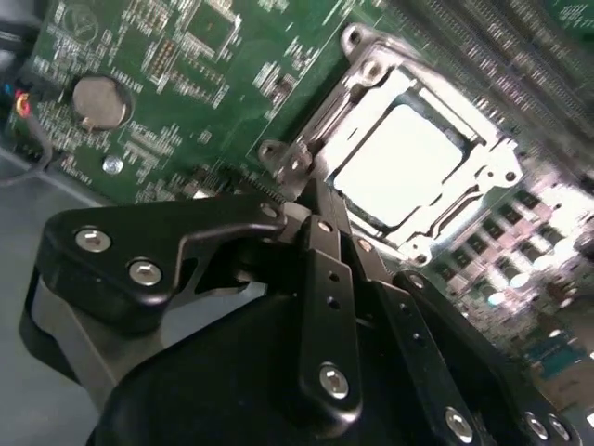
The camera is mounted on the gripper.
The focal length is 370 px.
**Give me the range from the camera to the socket at (408, 153).
Options: 23.6 cm | 36.1 cm | 15.5 cm**
15.5 cm

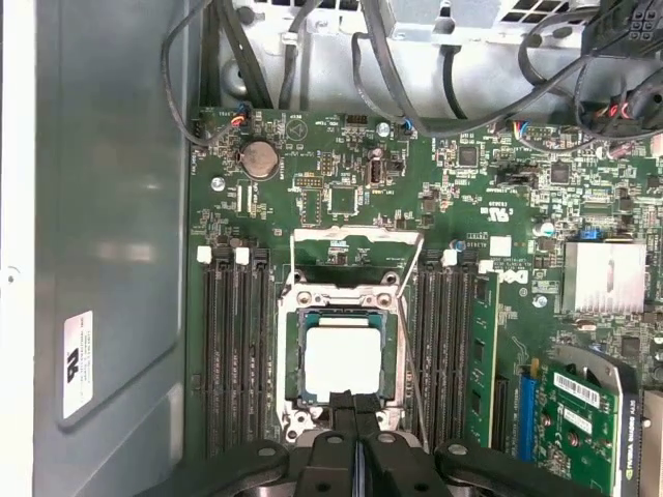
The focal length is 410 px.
**Give me the range from the camera to the cpu at (344, 357).
Options: 16.6 cm | 23.8 cm | 11.6 cm | 8.1 cm**
23.8 cm

